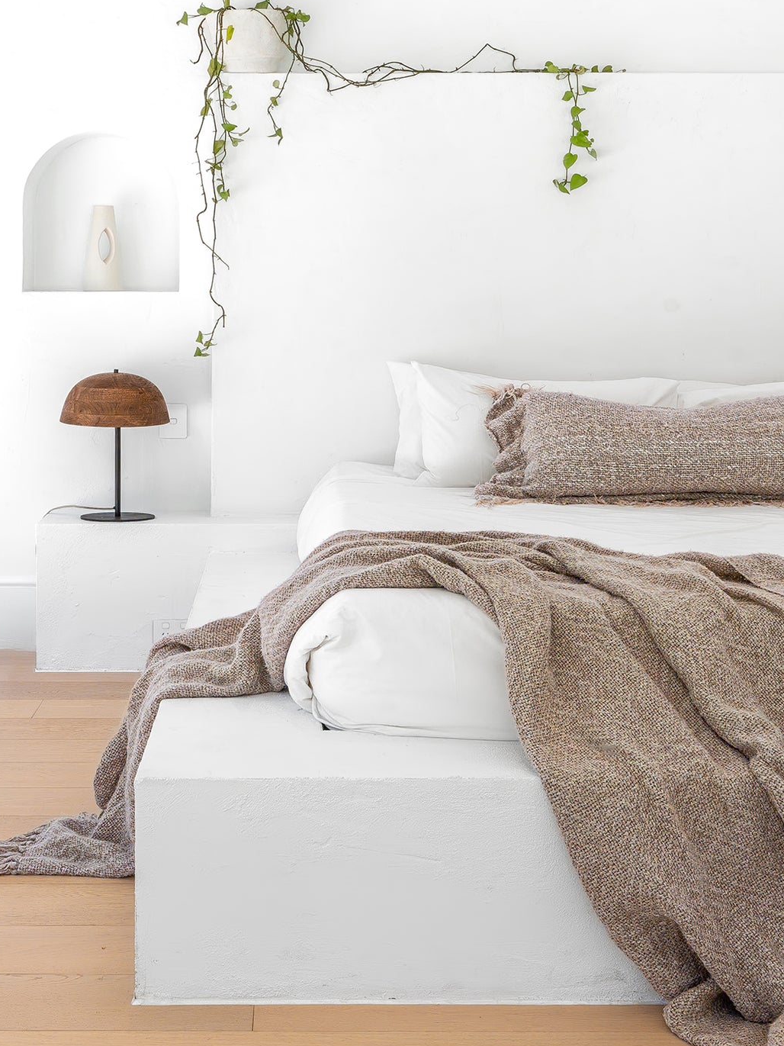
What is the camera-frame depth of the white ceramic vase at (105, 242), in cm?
449.6
